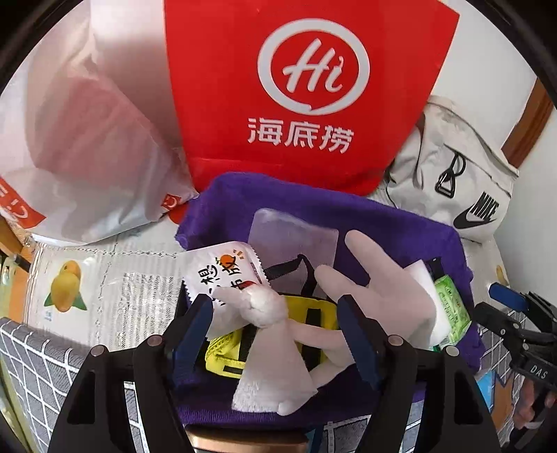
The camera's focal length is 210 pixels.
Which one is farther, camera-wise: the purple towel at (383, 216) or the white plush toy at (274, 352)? the purple towel
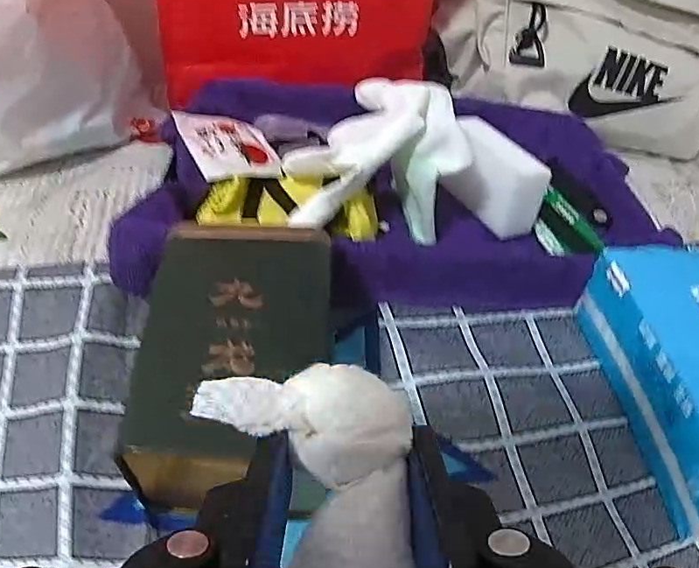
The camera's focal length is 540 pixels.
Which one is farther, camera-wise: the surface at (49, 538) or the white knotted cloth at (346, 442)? the surface at (49, 538)
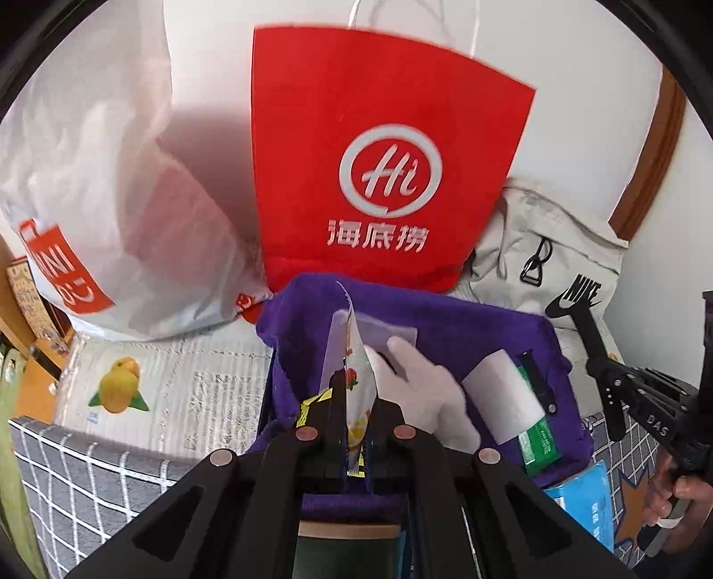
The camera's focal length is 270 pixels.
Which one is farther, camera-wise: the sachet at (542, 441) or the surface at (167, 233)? the sachet at (542, 441)
